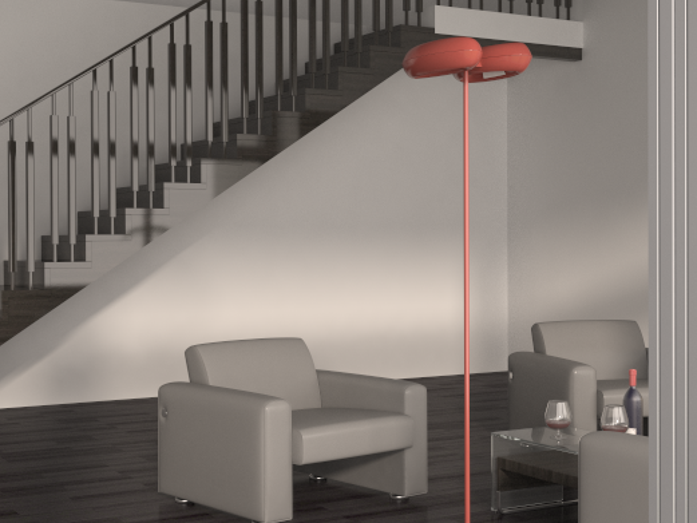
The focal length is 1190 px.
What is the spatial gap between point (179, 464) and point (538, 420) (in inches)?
85.5

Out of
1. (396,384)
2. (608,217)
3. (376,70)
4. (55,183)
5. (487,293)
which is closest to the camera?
(396,384)

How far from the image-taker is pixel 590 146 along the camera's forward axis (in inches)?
387

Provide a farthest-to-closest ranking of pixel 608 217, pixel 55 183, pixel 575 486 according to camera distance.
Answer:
1. pixel 608 217
2. pixel 55 183
3. pixel 575 486

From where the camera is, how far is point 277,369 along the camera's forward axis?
18.6ft

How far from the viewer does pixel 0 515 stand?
514 centimetres

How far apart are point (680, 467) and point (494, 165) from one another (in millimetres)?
8262

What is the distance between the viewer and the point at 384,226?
10108 millimetres

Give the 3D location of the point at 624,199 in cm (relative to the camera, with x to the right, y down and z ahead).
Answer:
(220, -49, 952)

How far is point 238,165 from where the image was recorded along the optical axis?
8.30 meters

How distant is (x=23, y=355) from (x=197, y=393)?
3.72m

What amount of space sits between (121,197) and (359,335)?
244 cm

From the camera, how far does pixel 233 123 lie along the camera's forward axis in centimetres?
895

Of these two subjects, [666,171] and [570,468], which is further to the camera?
[570,468]

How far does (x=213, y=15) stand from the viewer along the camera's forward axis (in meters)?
9.26

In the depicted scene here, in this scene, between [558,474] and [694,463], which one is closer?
[694,463]

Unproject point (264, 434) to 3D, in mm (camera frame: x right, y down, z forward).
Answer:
(-345, 705, 4843)

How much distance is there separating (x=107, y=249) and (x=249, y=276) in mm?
1838

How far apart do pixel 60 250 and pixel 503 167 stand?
14.2ft

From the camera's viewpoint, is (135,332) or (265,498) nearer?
(265,498)

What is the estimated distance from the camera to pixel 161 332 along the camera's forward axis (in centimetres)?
907

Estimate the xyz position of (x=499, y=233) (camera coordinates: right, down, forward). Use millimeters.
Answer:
(1364, -255, 10739)

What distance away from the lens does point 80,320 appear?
28.7 ft
